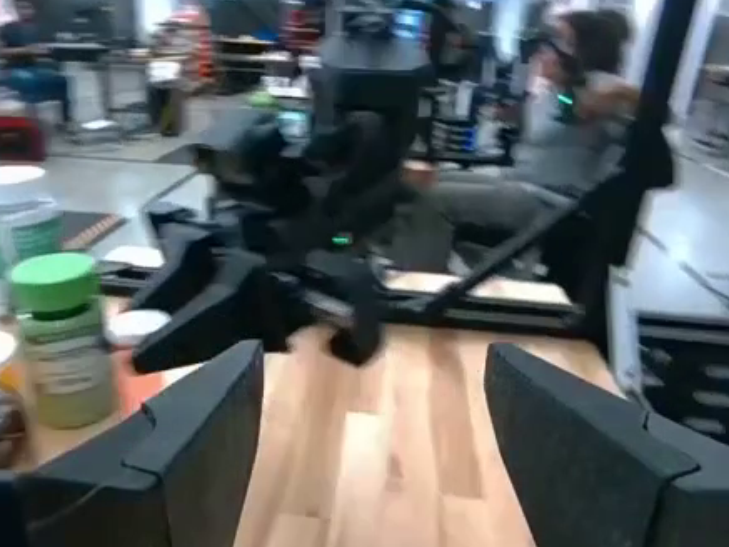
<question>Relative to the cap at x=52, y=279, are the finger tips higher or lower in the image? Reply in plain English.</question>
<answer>The finger tips are lower in the image.</answer>
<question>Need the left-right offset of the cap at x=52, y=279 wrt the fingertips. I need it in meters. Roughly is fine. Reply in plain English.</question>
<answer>Lining my fingers up with the cap at x=52, y=279 takes a sideways move of 0.19 meters to the left.</answer>
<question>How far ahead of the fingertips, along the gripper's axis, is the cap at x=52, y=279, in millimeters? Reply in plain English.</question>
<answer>Counting only the direction the gripper points, the cap at x=52, y=279 is ahead of the jaw tips by 214 millimeters.</answer>
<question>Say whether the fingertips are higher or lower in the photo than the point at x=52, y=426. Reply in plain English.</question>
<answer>In the photo, the fingertips appear higher than the point at x=52, y=426.</answer>
